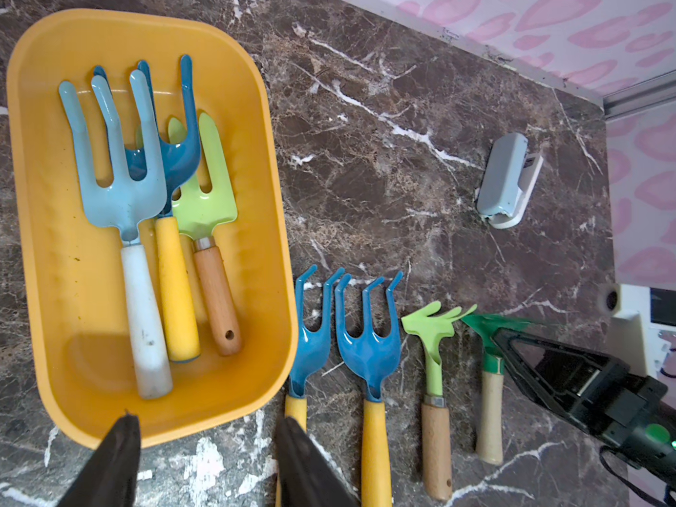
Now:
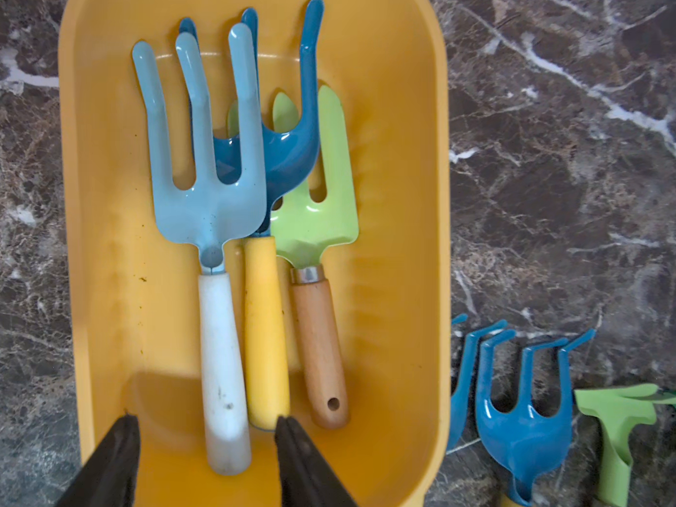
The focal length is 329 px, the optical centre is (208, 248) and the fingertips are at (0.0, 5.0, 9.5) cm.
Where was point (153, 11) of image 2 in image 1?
[74, 61]
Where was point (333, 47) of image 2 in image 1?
[205, 86]
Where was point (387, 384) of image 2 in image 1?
[263, 317]
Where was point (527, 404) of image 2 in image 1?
[370, 330]
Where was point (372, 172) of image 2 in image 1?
[240, 170]
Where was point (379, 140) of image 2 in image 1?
[239, 147]
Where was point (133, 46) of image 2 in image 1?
[59, 84]
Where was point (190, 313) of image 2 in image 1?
[116, 282]
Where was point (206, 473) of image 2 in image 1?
[137, 402]
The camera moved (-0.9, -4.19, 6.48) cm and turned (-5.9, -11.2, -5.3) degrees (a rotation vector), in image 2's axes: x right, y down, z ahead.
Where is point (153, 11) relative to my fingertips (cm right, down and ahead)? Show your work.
Match in image 1: (74, 61)
Lens distortion: small
Corrected for the turn = (74, 61) rotated by (5.9, 11.2, 5.3) degrees = (157, 16)
Parallax in y = 16 − 11 = 5 px, too small to triangulate
Depth ≈ 16.0 cm
Right of the camera ≈ -2.7 cm
Down from the camera ≈ -10.8 cm
Offset = (right, down, depth) − fingertips = (-2.7, -10.8, 16.0) − (0.0, 5.0, 9.5) = (-2.7, -15.8, 6.5) cm
Between the fingers? no
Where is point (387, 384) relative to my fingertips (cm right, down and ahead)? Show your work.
Match in image 1: (263, 317)
Lens distortion: small
Corrected for the turn = (263, 317) rotated by (5.9, 11.2, 5.3) degrees = (325, 293)
Parallax in y = 293 − 384 = -91 px
Pixels from centre = 293 − 248 = 45 px
Depth = (focal length × move down − pixels from centre × move ahead) / parallax = (329 × (-4.19) − 45 × 6.48) / (-91) = (-1378.51 − 291.6) / (-91) = -1670.11 / (-91) = 18.4 cm
Right of the camera ≈ 10.0 cm
Down from the camera ≈ 7.1 cm
Offset = (right, down, depth) − fingertips = (10.0, 7.1, 18.4) − (0.0, 5.0, 9.5) = (10.0, 2.1, 8.9) cm
Between the fingers? no
